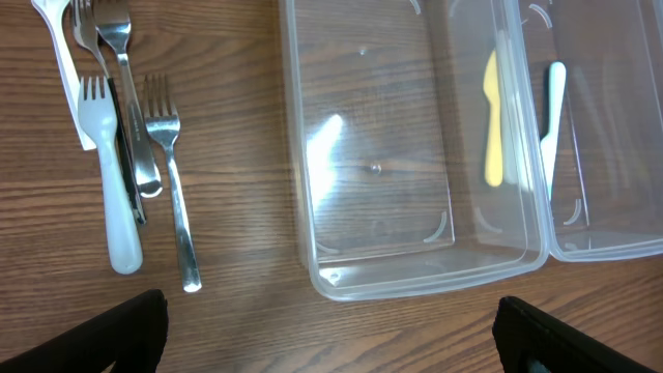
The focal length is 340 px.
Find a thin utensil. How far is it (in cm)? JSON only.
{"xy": [97, 117], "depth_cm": 25.8}
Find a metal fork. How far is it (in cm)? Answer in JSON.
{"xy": [84, 25], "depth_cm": 26.7}
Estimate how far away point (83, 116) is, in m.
0.257
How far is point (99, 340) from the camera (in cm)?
6.8
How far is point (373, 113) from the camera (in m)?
0.335
